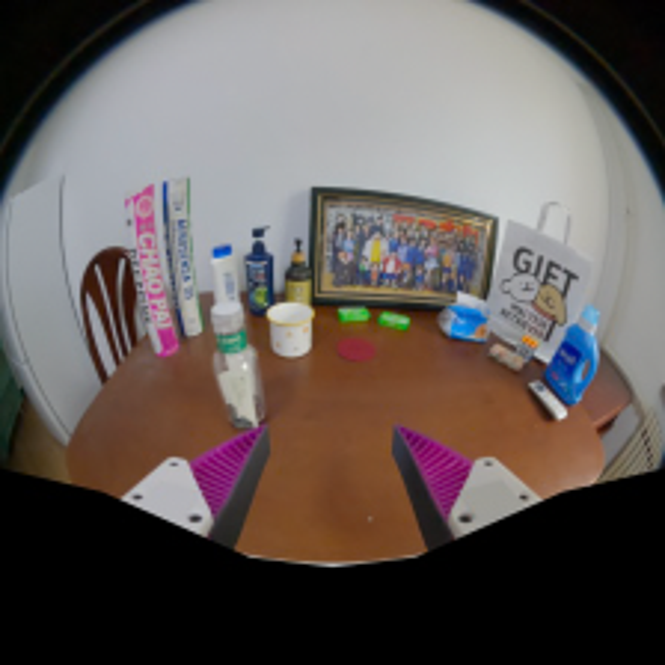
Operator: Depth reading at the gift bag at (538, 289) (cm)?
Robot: 53.2 centimetres
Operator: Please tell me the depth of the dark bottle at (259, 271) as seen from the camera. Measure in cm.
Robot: 62.0 centimetres
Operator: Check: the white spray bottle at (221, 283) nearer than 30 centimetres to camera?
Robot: nope
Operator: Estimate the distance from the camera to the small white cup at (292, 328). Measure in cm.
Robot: 50.0 centimetres
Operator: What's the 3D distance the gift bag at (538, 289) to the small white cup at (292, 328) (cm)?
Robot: 64.9 centimetres
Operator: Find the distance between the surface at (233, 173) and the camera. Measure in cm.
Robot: 63.5 centimetres
